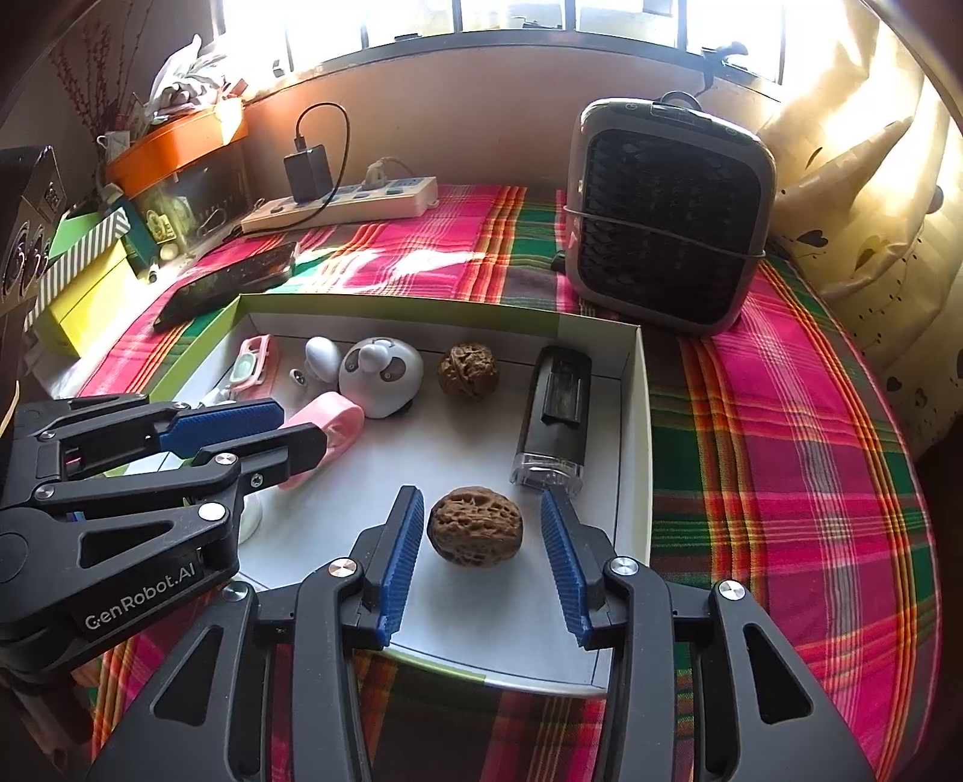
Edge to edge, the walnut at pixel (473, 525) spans 0.03 m.
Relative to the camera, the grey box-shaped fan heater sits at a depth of 0.14 m.
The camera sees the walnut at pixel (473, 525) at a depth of 0.11 m.
